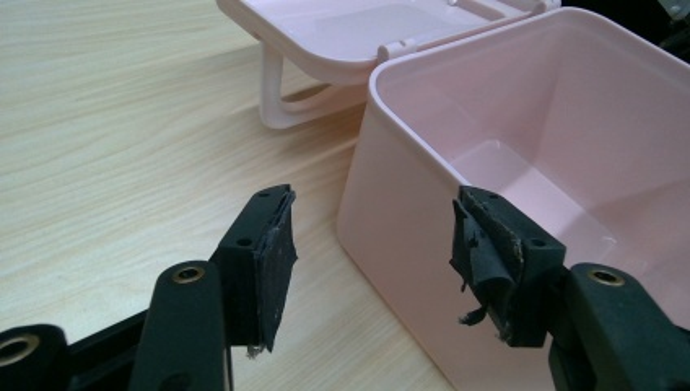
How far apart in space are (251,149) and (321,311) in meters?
0.142

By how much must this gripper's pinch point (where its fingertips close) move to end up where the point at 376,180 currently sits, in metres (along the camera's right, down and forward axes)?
(0.006, -0.014, 0.063)

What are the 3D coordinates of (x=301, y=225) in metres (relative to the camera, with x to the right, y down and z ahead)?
(-0.029, 0.022, 0.252)

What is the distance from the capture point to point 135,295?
20.5cm

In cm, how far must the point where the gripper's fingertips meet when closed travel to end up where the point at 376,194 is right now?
7.0

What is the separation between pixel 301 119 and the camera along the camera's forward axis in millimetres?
284

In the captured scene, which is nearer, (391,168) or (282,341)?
(391,168)

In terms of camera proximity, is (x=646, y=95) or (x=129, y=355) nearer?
(x=129, y=355)

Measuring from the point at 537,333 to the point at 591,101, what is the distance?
263mm

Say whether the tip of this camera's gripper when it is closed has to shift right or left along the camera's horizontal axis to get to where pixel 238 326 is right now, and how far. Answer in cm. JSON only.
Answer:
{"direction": "left", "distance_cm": 3.4}

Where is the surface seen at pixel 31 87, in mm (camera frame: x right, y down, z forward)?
(-252, -87, 283)

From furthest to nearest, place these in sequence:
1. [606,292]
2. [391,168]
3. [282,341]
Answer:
[282,341] > [391,168] > [606,292]

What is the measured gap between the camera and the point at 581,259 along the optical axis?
275 mm

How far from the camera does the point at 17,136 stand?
0.834 ft

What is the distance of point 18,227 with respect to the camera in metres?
0.216

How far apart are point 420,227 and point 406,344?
0.305ft

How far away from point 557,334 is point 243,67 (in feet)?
1.130

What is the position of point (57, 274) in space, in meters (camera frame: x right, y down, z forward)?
(-0.167, 0.047, 0.204)

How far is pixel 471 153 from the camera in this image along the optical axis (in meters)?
0.329

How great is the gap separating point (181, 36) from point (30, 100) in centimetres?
14.4

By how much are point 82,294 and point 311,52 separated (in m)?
0.186

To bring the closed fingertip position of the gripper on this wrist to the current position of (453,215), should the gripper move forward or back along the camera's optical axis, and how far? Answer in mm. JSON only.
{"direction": "forward", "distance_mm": 25}

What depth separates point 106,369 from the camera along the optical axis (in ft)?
0.202

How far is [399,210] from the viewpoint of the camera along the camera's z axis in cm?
17.1

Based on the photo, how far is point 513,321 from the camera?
2.99 inches

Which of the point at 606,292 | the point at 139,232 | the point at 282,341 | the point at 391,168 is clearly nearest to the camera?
the point at 606,292
